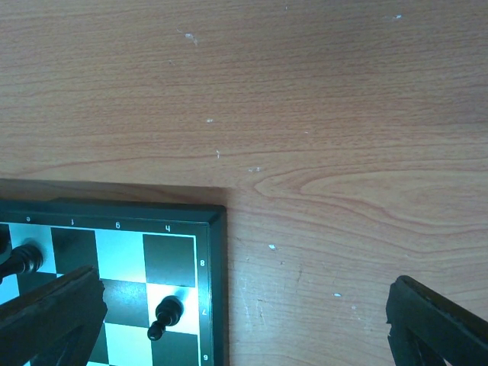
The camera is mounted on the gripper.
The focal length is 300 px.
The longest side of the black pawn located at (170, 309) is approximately 0.025 m.
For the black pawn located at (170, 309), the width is 0.014 m.
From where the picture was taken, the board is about 0.175 m away.
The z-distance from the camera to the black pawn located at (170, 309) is 0.175 m.
